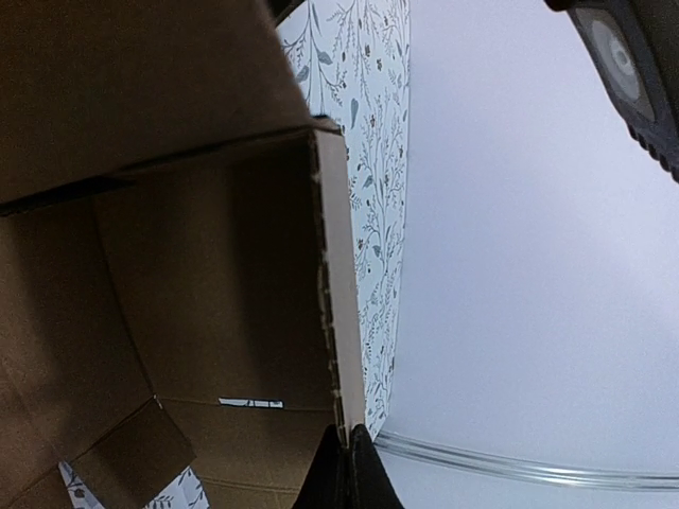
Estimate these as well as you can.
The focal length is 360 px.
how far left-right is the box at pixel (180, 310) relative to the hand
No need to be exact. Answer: 7 cm left
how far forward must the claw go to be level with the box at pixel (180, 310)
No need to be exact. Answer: around 5 cm
